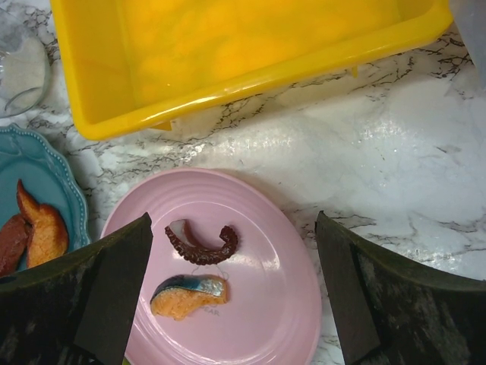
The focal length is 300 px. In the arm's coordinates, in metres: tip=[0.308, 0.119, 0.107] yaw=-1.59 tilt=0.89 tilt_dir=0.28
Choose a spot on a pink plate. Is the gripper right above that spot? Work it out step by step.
Pink plate: at (269, 322)
Going straight down, the gripper lands at: (271, 207)
Gap right in the picture ≈ -0.009 m
Gap up in the picture ≈ -0.098 m
Picture right, in the arm's axes = (cos(yaw), sin(yaw)) = (cos(-1.59), sin(-1.59)) = (-0.019, -1.000)
Picture up, in the arm's axes = (-sin(yaw), cos(yaw)) = (1.000, -0.019)
Move = gap right × picture right + gap up × picture up = -0.009 × (-0.019, -1.000) + (-0.098) × (1.000, -0.019) = (-0.098, 0.011) m
New position = tip + move = (0.308, 0.119) + (-0.098, 0.011) = (0.210, 0.130) m
Length of the move = √((-0.098)² + 0.011²) = 0.099 m
Lined up (within 0.02 m)? 0.099 ≥ 0.02, so no
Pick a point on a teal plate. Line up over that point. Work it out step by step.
Teal plate: at (29, 159)
Going straight down, the gripper lands at: (271, 207)
Gap right in the picture ≈ -0.266 m
Gap up in the picture ≈ 0.043 m
Picture right, in the arm's axes = (cos(yaw), sin(yaw)) = (cos(-1.59), sin(-1.59)) = (-0.019, -1.000)
Picture up, in the arm's axes = (-sin(yaw), cos(yaw)) = (1.000, -0.019)
Move = gap right × picture right + gap up × picture up = -0.266 × (-0.019, -1.000) + 0.043 × (1.000, -0.019) = (0.048, 0.265) m
New position = tip + move = (0.308, 0.119) + (0.048, 0.265) = (0.356, 0.384) m
Length of the move = √(0.048² + 0.265²) = 0.269 m
Lined up to begin with (within 0.02 m)? 0.269 ≥ 0.02, so no
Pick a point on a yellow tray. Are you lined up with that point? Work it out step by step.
Yellow tray: at (147, 62)
Going straight down, the gripper lands at: (271, 207)
Gap right in the picture ≈ -0.116 m
Gap up in the picture ≈ 0.125 m
Picture right, in the arm's axes = (cos(yaw), sin(yaw)) = (cos(-1.59), sin(-1.59)) = (-0.019, -1.000)
Picture up, in the arm's axes = (-sin(yaw), cos(yaw)) = (1.000, -0.019)
Move = gap right × picture right + gap up × picture up = -0.116 × (-0.019, -1.000) + 0.125 × (1.000, -0.019) = (0.127, 0.114) m
New position = tip + move = (0.308, 0.119) + (0.127, 0.114) = (0.435, 0.233) m
Length of the move = √(0.127² + 0.114²) = 0.171 m
Lined up (within 0.02 m)? 0.171 ≥ 0.02, so no
